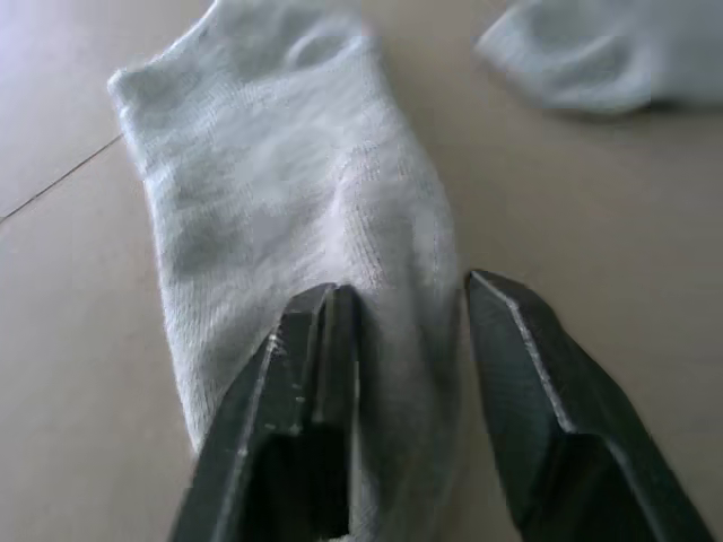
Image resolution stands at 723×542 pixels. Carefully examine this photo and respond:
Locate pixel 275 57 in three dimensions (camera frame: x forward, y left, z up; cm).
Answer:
(16.6, 3.3, 8.0)

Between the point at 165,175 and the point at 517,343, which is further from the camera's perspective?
the point at 165,175

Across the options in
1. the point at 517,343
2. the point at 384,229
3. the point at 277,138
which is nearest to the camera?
the point at 517,343

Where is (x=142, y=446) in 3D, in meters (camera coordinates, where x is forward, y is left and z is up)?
(0.106, 0.053, -0.042)

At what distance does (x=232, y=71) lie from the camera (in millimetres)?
165

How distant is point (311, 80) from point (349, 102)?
23 mm

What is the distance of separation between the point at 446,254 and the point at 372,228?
0.018m

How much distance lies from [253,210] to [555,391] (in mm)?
94

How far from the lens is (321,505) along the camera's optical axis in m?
0.065

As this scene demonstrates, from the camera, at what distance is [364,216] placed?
106 mm

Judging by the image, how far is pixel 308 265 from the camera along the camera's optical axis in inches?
4.38

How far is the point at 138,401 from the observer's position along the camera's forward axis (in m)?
0.113

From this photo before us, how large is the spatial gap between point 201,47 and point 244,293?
0.369 feet

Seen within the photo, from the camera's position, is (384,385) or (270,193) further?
(270,193)

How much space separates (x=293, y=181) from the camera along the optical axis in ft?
0.433

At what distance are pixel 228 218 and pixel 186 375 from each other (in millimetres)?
46

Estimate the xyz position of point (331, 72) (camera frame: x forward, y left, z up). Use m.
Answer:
(0.159, 0.011, 0.070)

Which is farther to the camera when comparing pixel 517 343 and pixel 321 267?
pixel 321 267

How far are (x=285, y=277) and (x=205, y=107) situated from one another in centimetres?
8.2

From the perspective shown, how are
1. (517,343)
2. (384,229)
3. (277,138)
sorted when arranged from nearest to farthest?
(517,343) → (384,229) → (277,138)

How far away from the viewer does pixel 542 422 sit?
60mm

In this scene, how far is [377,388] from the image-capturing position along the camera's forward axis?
8.5cm

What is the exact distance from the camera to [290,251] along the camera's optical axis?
116mm
